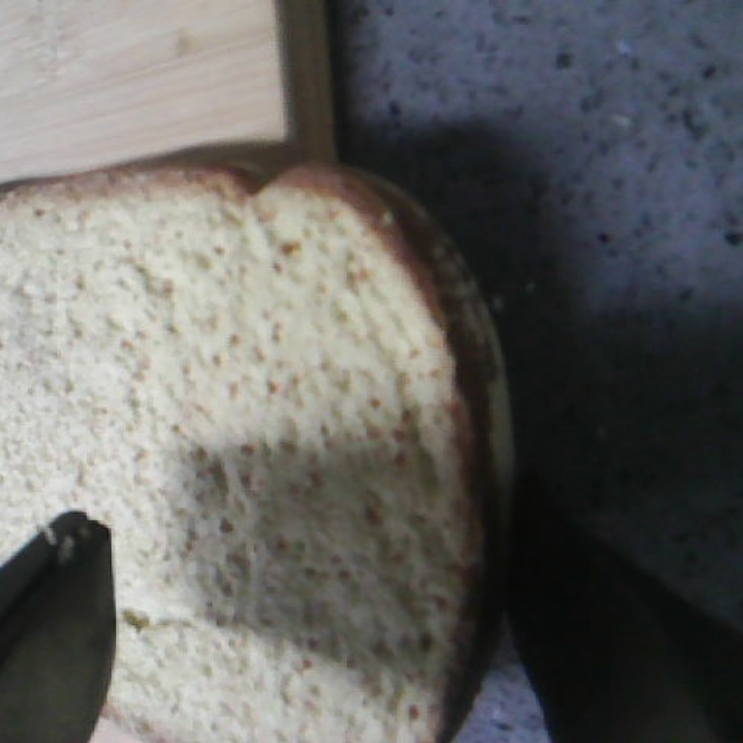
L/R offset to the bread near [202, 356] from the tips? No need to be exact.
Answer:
2 cm left
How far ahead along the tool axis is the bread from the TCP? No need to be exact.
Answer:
2 cm
